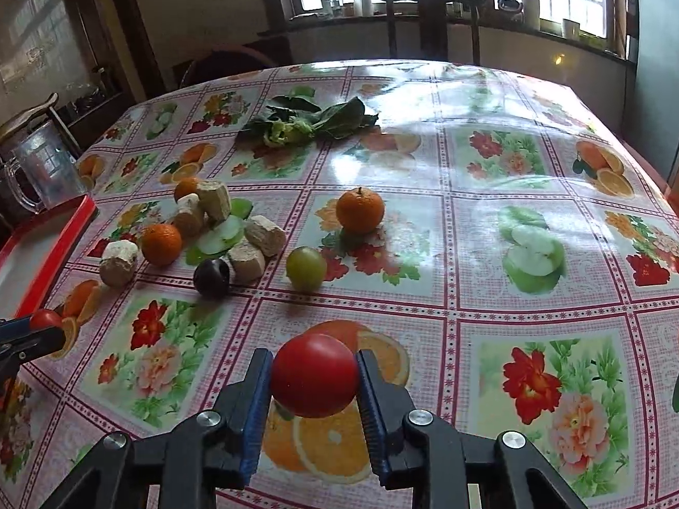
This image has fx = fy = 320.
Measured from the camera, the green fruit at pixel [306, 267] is 197 mm away.
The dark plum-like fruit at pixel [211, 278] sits 209 mm from the camera.
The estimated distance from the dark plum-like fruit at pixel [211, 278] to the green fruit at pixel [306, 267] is 66 mm.
